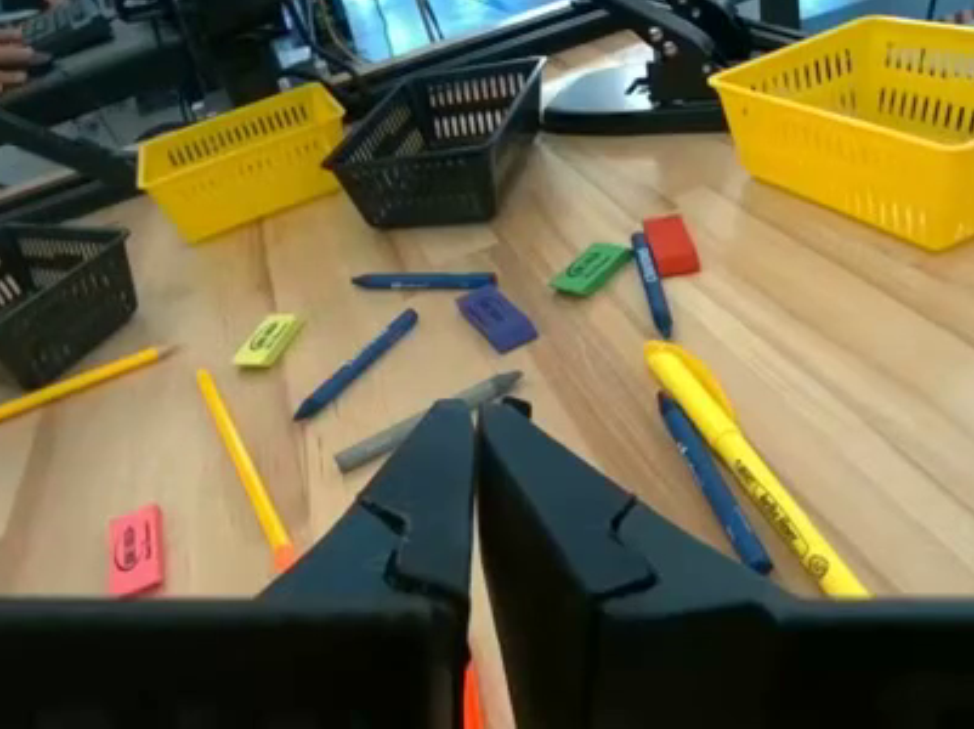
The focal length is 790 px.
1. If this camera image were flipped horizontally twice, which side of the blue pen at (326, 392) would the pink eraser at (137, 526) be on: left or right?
left
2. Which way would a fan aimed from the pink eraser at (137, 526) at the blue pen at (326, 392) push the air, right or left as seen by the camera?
right
